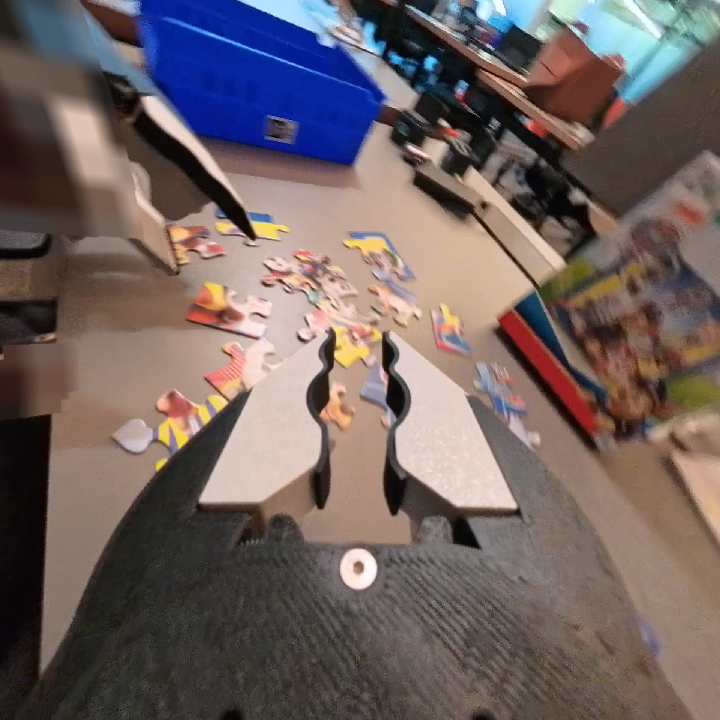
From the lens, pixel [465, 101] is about 89.8 inches away.
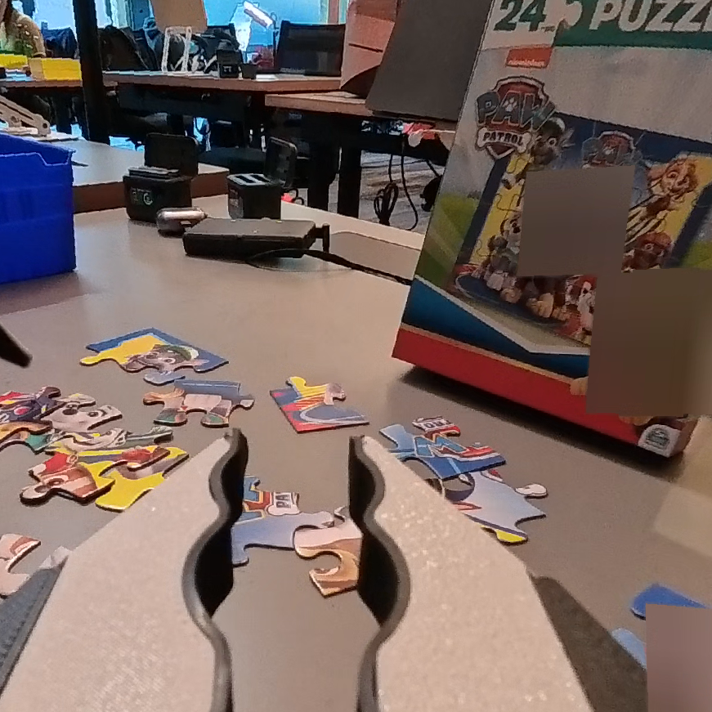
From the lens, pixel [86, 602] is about 3.2 inches away.
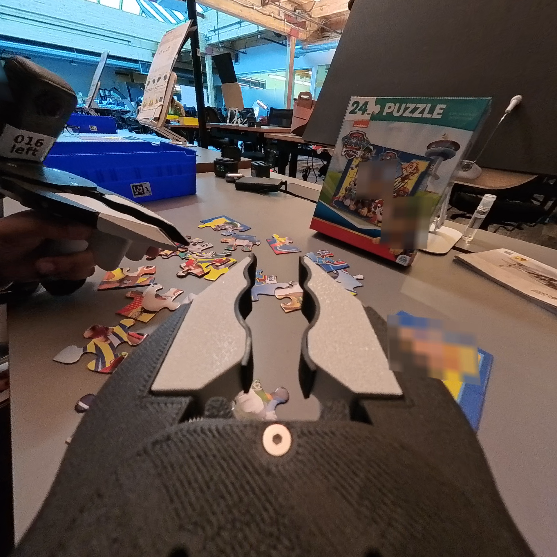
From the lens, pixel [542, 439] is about 6.6 inches away.
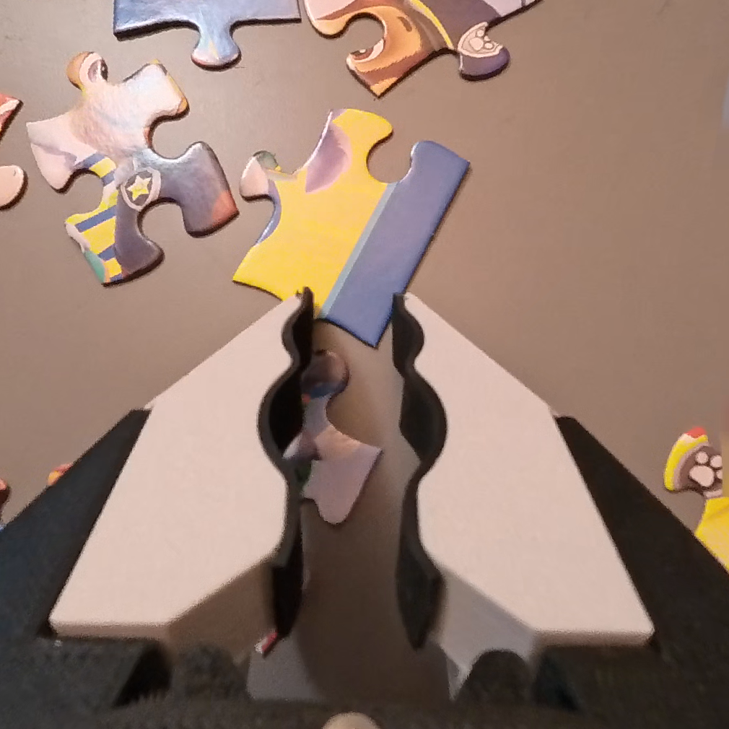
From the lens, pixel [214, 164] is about 6.5 inches away.
